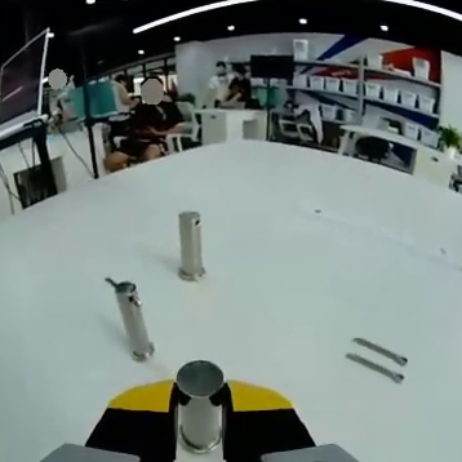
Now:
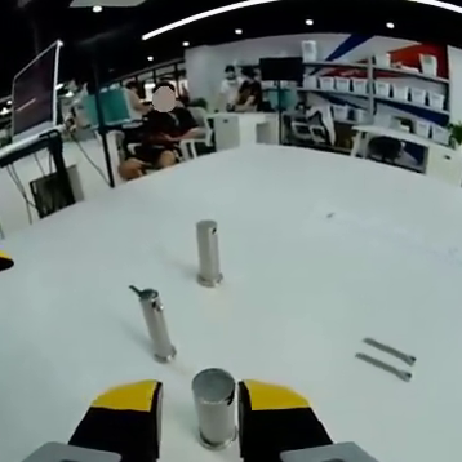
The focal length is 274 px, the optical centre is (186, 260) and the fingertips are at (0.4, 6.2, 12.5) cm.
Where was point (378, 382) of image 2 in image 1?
[369, 384]
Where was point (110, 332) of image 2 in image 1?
[85, 327]
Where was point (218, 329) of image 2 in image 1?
[199, 325]
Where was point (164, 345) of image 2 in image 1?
[142, 341]
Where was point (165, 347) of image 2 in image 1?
[143, 344]
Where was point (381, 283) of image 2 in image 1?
[370, 281]
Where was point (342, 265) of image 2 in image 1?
[329, 262]
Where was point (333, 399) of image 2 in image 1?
[319, 400]
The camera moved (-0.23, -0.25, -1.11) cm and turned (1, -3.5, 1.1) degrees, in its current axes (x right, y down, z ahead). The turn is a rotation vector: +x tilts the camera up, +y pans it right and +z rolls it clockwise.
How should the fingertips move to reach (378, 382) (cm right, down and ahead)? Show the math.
In image 1: (369, 384)
Lens distortion: too large to triangulate
Depth by eye ≈ 15.1 cm
Right of the camera ≈ 14.3 cm
Down from the camera ≈ 9.1 cm
From the fingertips = (right, down, depth) − fingertips = (14.3, 9.1, 15.1) − (0.4, 6.2, 12.5) = (13.9, 2.9, 2.6) cm
Between the fingers? no
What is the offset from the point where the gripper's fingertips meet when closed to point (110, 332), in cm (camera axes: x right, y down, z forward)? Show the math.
In image 1: (85, 327)
Lens distortion: small
Corrected for the turn = (85, 327) rotated by (-1, 3.5, -1.1) degrees = (105, 332)
Parallax in x = 105 − 110 = -5 px, too small to triangulate
Depth by eye ≈ 23.4 cm
Right of the camera ≈ -6.8 cm
Down from the camera ≈ 6.4 cm
From the fingertips = (right, down, depth) − fingertips = (-6.8, 6.4, 23.4) − (0.4, 6.2, 12.5) = (-7.2, 0.2, 10.9) cm
Between the fingers? no
